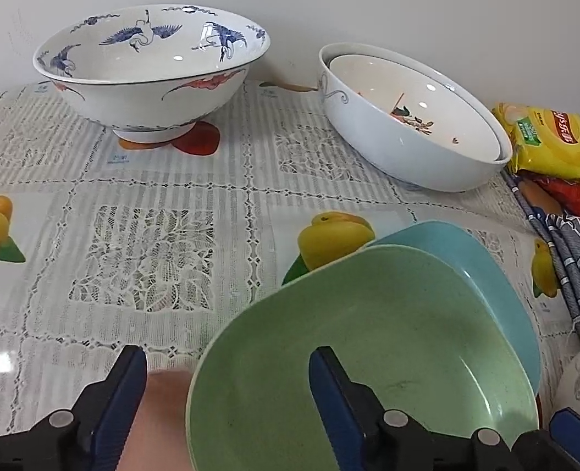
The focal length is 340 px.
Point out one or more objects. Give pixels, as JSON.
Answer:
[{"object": "blue-patterned bowl", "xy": [151, 72]}]

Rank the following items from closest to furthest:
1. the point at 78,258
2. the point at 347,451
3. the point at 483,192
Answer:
the point at 347,451
the point at 78,258
the point at 483,192

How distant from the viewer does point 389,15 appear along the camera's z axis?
31.5 centimetres

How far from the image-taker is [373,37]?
0.336 m

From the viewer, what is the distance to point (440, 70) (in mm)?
372

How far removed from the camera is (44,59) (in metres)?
0.176

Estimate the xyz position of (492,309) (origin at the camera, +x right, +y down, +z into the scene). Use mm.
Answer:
(149, 48, 209)

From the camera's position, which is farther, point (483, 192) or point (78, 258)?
point (483, 192)

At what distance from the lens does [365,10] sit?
0.309 meters

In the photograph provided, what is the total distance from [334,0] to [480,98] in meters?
0.254

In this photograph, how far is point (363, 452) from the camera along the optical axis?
0.066 metres

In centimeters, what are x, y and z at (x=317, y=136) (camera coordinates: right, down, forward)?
(2.7, -9.0, 30.0)

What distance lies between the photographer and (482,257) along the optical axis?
217 millimetres

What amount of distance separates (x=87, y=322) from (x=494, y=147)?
1.166 ft

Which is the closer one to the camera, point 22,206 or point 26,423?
point 26,423

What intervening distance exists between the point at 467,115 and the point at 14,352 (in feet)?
1.427

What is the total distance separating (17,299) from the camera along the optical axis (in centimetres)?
14.4

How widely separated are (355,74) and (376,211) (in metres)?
0.166
